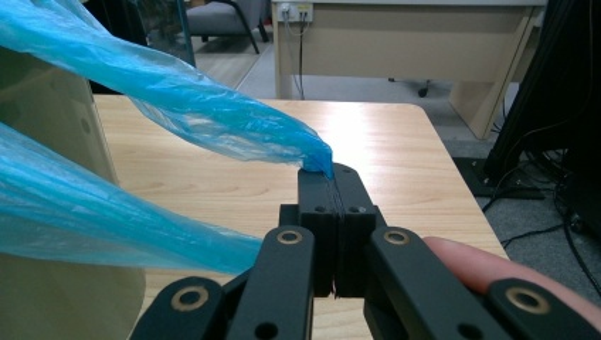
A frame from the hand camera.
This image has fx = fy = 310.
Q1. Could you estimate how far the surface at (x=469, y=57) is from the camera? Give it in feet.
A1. 5.0ft.

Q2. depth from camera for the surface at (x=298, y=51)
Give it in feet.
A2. 5.1ft.

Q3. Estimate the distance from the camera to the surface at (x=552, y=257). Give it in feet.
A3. 3.5ft.

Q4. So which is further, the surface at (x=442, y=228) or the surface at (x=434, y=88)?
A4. The surface at (x=434, y=88).

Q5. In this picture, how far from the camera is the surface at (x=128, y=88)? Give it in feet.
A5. 0.3ft.

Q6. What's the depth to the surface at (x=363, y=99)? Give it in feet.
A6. 7.2ft.

